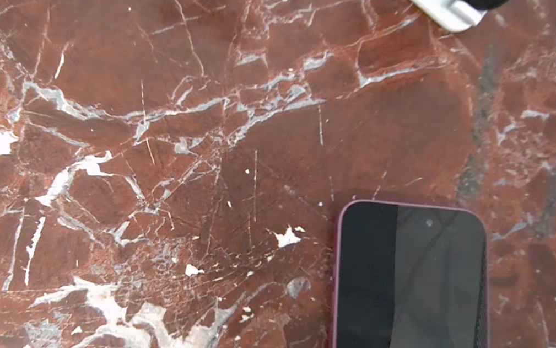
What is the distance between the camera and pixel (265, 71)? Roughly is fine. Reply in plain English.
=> Somewhere near 21 cm.
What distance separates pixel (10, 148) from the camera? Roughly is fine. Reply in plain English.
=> Approximately 17 cm.
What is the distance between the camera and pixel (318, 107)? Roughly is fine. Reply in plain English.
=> Pixel (318, 107) sits about 21 cm away.
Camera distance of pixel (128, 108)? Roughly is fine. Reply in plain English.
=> It's about 19 cm away.
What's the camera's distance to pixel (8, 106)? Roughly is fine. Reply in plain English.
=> 18 cm from the camera.
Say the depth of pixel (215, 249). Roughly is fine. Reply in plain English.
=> About 18 cm from the camera.
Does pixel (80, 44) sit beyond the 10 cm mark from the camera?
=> Yep.
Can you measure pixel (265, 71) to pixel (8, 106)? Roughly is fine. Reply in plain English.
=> Roughly 14 cm.
